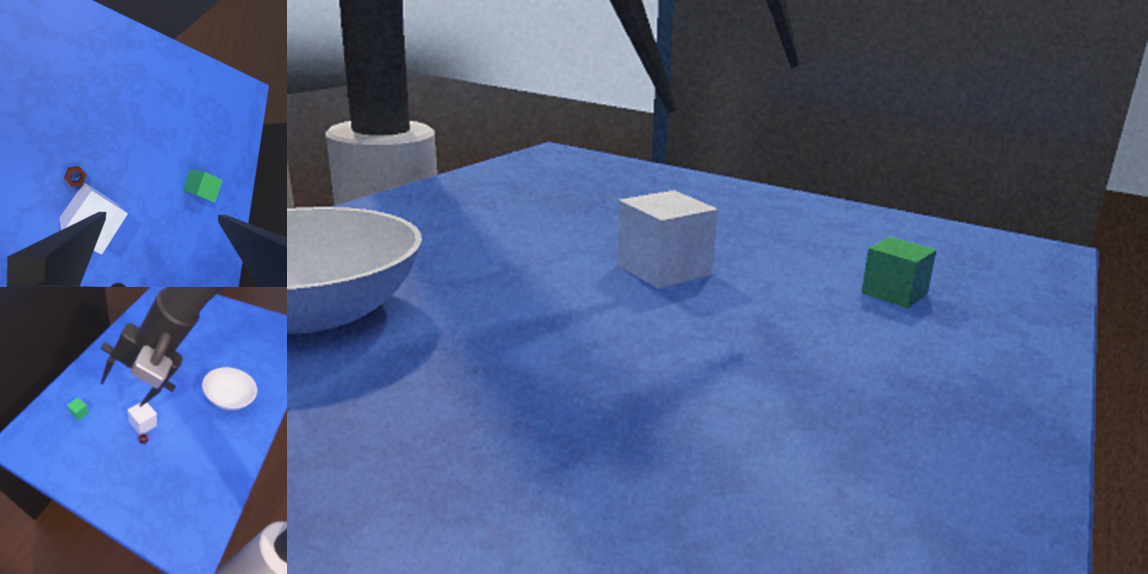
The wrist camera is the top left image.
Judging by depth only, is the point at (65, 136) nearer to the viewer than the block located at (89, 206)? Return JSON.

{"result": false}

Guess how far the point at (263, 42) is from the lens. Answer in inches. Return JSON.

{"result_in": 66.7}

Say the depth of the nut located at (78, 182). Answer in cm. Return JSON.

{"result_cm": 22.3}

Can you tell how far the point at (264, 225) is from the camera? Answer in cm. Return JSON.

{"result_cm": 57.2}

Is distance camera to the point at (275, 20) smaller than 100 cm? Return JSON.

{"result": false}

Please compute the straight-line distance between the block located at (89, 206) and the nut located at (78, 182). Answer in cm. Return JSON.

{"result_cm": 3.9}

